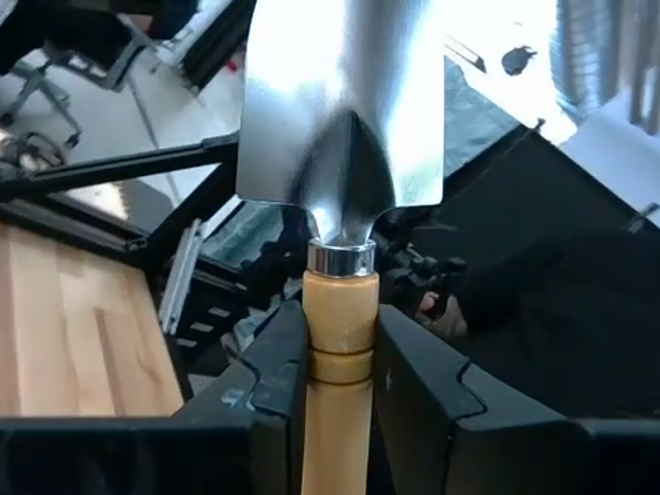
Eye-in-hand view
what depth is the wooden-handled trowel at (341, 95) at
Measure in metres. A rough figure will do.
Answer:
Roughly 0.09 metres.
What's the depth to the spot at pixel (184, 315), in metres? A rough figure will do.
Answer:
Roughly 0.70 metres.
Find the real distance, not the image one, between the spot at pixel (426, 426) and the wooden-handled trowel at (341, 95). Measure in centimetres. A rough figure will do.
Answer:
Roughly 6 centimetres.
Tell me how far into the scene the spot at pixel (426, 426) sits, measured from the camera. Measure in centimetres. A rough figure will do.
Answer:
Roughly 6 centimetres.
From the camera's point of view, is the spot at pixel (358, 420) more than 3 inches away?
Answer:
Yes.
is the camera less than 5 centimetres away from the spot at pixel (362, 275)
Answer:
No.
